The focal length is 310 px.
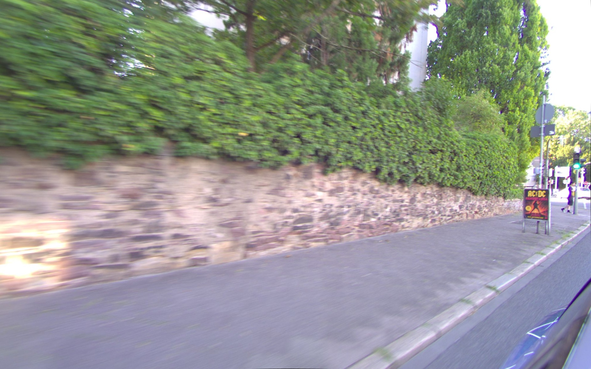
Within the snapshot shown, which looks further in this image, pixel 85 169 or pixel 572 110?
pixel 572 110

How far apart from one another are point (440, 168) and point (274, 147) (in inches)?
234

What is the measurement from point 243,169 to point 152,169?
1.39 meters

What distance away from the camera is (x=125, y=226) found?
3.85 meters

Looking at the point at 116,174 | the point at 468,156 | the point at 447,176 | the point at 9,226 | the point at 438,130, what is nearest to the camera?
the point at 9,226

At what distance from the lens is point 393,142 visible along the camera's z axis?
7.10 meters

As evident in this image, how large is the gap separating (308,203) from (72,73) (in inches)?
160

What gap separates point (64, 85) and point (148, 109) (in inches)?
33.3

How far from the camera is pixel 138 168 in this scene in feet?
13.0

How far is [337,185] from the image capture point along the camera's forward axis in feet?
20.9

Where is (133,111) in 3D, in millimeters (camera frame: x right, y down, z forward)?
(-1890, -796, 3642)

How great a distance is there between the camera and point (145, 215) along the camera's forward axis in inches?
158

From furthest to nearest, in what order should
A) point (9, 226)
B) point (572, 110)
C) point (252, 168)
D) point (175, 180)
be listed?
point (572, 110), point (252, 168), point (175, 180), point (9, 226)

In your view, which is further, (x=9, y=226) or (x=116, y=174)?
(x=116, y=174)

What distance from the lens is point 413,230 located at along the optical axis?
26.3 feet

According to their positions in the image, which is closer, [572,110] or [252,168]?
[252,168]

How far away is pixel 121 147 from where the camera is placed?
3710 mm

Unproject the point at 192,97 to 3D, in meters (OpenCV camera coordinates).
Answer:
(-1.34, -1.09, 4.11)

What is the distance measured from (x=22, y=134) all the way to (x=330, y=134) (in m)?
4.44

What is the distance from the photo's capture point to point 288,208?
5.50 metres

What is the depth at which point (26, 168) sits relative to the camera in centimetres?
322

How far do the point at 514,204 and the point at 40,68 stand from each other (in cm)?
1710

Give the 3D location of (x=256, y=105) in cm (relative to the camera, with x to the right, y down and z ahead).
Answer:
(-55, -112, 473)
